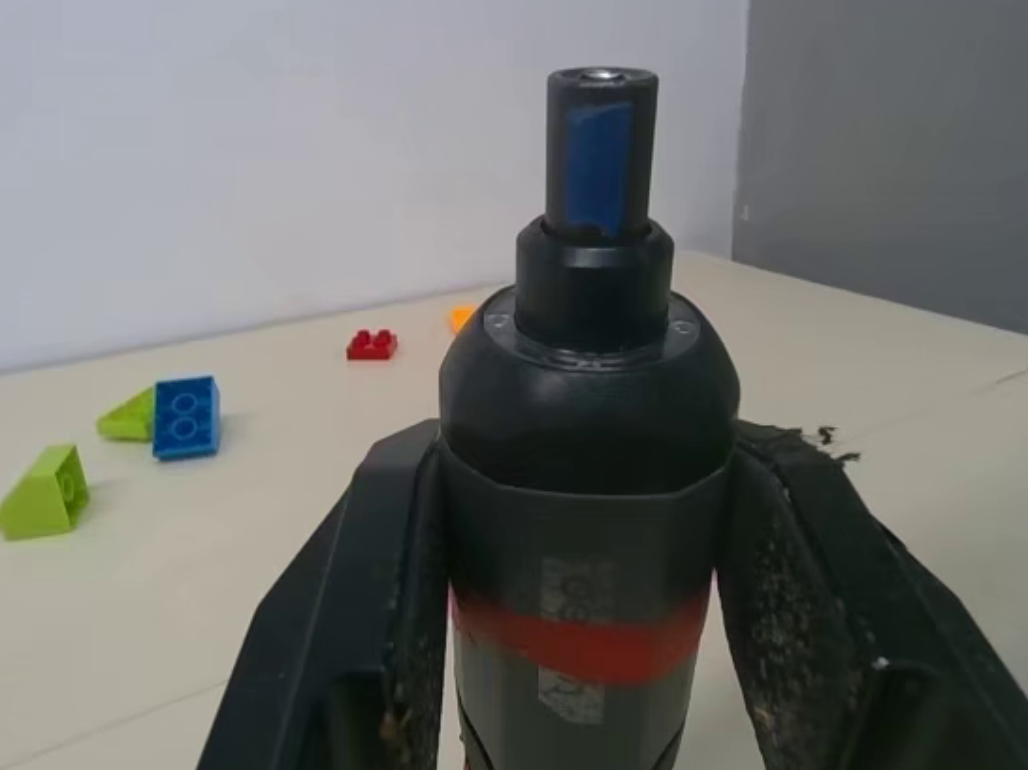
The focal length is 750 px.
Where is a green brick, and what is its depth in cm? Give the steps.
Location: (44, 507)
Opposite edges: (17, 539), (80, 462)
Size in pixels = sqrt((80 - 17)^2 + (539 - 462)^2) = 99 px
Physical size ≈ 4.3 cm
Depth = focal length * physical size / size in pixels = 750 * 4.3 / 99 = 32.6 cm
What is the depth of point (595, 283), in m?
0.072
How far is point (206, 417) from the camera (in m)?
0.416
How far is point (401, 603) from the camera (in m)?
0.063
